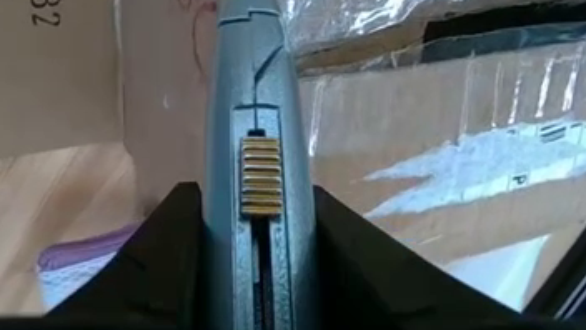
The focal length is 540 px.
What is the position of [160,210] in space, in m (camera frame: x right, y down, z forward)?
(-0.022, 0.008, 0.088)

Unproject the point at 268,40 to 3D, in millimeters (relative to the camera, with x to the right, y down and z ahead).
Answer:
(-4, -21, 90)

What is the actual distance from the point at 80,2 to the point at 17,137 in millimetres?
69

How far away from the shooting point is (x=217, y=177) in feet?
0.27

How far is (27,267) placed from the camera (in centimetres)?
26.4

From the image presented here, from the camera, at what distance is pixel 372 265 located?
74 millimetres

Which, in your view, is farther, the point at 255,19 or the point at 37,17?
the point at 37,17

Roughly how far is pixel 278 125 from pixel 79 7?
17.5 cm

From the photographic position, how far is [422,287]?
7.0cm

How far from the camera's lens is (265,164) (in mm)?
82

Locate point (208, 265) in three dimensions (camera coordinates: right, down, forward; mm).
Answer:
(-12, 14, 76)

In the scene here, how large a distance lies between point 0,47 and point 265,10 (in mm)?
172

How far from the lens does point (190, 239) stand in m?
0.08

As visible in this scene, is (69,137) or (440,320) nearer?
(440,320)

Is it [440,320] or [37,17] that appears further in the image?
[37,17]

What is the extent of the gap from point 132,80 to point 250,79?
0.16 metres

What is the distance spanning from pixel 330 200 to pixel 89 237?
0.697 ft

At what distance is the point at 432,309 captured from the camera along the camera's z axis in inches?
2.56

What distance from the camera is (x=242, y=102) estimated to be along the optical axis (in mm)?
85

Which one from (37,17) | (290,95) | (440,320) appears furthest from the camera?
(37,17)

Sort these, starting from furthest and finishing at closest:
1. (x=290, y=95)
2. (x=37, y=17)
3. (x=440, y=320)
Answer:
(x=37, y=17) → (x=290, y=95) → (x=440, y=320)

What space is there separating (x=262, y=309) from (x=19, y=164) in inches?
8.17

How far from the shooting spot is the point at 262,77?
8.7 cm
